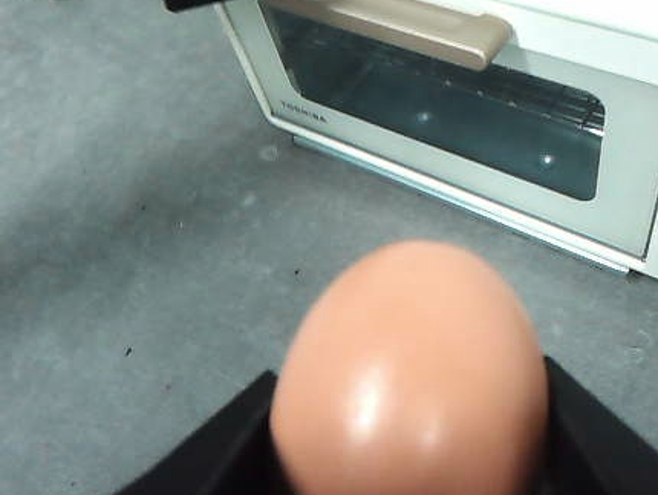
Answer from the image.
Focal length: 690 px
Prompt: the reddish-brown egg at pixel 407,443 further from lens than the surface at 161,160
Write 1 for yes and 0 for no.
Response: 0

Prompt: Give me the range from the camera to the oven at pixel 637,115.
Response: 30.7 centimeters

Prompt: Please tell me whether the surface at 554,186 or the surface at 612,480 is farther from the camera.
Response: the surface at 554,186

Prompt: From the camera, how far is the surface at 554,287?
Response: 43.6 centimeters

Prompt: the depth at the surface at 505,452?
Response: 8.8 centimeters

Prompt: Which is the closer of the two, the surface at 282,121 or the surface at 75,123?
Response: the surface at 282,121

